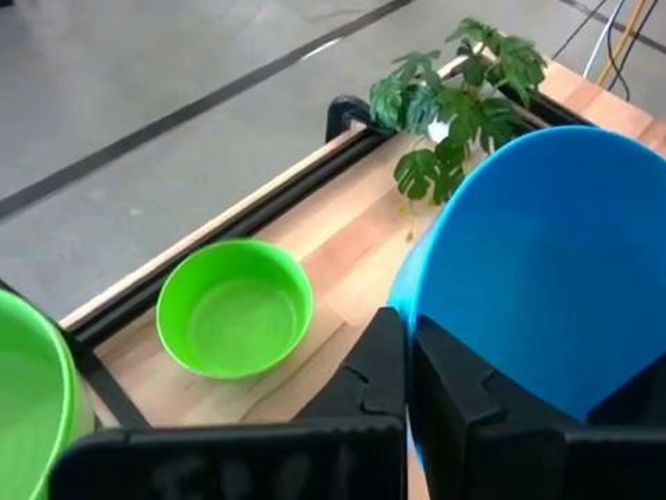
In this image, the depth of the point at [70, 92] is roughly 1826 millimeters.
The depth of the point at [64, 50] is 1966 millimeters.
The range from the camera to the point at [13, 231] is 1459 millimeters.
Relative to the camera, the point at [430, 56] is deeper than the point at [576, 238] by 304 millimeters.
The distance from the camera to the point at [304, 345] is 390 millimeters.
